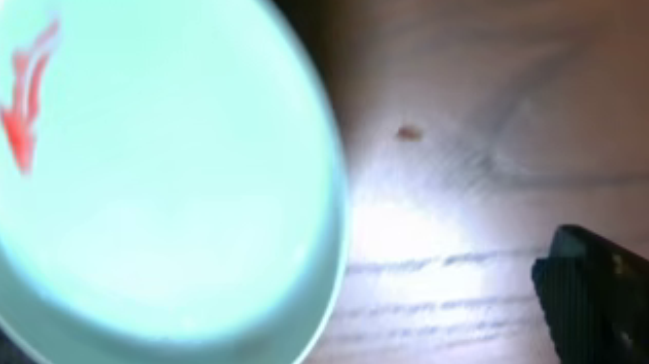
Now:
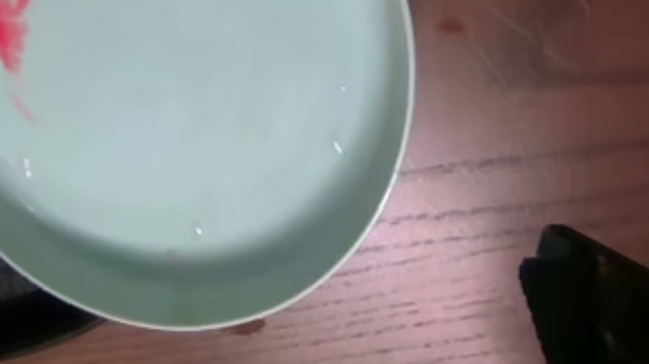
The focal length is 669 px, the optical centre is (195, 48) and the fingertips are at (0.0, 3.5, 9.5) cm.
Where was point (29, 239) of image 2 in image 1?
[42, 322]
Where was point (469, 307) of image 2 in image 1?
out of view
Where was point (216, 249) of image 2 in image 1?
[203, 339]
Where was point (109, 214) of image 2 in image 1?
[110, 302]
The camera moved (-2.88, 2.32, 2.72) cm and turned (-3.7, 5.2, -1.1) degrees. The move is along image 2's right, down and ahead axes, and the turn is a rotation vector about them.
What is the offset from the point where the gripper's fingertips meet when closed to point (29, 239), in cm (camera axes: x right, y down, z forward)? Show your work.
Match in image 1: (42, 322)
Lens distortion: small
Corrected for the turn = (42, 322) rotated by (3.7, -5.2, 1.1) degrees = (-24, 275)
Disparity in x = -24 − 29 = -53 px
Pixels from centre = -24 − 195 = -219 px
Depth = (focal length × move right − pixels from centre × move ahead) ÷ disparity = (669 × (-2.88) − (-219) × 2.72) ÷ (-53) = (-1926.72 − (-595.68)) ÷ (-53) = -1331.04 ÷ (-53) = 25.1 cm
Right of the camera = (x − centre x) × depth ÷ focal length = (29 − 195) × 25.1 ÷ 669 = -6.2 cm
Down from the camera = (y − centre y) × depth ÷ focal length = (239 − 48) × 25.1 ÷ 669 = 7.2 cm
Offset = (right, down, depth) − fingertips = (-6.2, 7.2, 25.1) − (0.0, 3.5, 9.5) = (-6.2, 3.7, 15.6) cm
Between the fingers? no
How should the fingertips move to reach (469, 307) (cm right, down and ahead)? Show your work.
Match in image 1: out of view, so can't triangulate
Depth by eye ≈ 24.3 cm
Right of the camera = (x − centre x) × depth ÷ focal length = (469 − 195) × 24.3 ÷ 669 = 10.0 cm
Down from the camera = (y − centre y) × depth ÷ focal length = (307 − 48) × 24.3 ÷ 669 = 9.4 cm
Offset = (right, down, depth) − fingertips = (10.0, 9.4, 24.3) − (0.0, 3.5, 9.5) = (10.0, 5.9, 14.8) cm
Between the fingers? no
